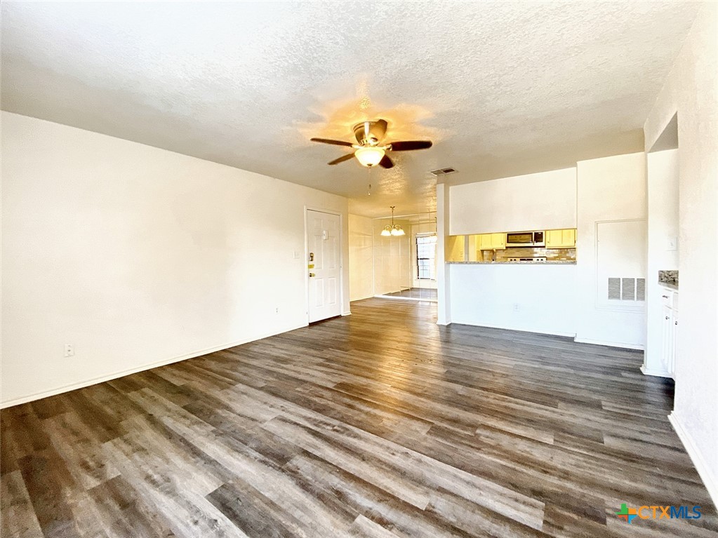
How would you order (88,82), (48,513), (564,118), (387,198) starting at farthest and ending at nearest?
(387,198)
(564,118)
(88,82)
(48,513)

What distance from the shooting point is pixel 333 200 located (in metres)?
6.18

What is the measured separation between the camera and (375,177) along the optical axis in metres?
4.79

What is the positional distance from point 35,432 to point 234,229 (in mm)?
2849

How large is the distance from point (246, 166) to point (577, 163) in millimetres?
4662

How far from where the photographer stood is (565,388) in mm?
2766

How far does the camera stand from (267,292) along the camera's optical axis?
4.83m

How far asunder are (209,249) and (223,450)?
2.79 metres

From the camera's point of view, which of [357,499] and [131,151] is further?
[131,151]

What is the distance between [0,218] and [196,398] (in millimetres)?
2272

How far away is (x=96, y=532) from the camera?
1.39 m

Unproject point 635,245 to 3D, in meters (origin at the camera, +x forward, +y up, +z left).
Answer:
(3.86, 0.31, -3.59)

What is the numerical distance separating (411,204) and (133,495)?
679cm

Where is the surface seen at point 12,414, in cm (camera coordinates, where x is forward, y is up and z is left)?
(248, -121, 289)

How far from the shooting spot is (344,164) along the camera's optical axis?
409cm

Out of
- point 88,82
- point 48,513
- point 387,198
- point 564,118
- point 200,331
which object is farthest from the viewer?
point 387,198

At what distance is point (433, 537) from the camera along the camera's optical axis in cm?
132

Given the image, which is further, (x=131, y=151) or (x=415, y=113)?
(x=131, y=151)

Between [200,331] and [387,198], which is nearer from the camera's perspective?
[200,331]

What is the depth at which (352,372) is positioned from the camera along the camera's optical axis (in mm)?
3270

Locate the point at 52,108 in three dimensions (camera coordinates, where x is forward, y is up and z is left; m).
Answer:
(2.56, 1.38, 2.64)

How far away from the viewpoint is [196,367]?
137 inches

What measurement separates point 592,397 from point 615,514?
1.41 m
